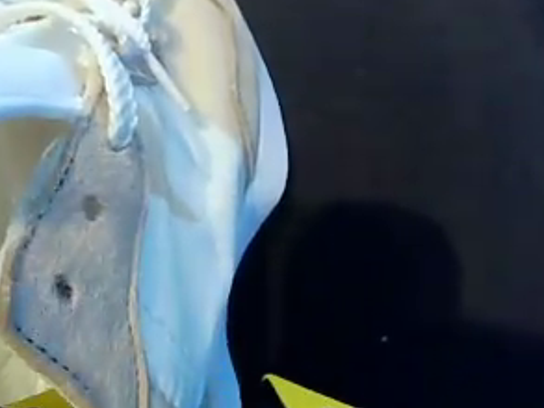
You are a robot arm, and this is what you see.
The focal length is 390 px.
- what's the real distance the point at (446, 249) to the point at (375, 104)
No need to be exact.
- 0.07 meters
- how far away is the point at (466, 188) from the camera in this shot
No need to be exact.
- 0.15 meters
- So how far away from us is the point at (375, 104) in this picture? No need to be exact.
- 0.16 meters
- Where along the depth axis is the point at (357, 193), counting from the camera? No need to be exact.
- 0.16 meters
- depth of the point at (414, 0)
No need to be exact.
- 0.17 meters
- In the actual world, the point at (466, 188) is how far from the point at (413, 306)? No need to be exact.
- 0.05 meters
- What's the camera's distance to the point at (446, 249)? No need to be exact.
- 0.15 meters
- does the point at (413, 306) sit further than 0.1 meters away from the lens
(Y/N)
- Y
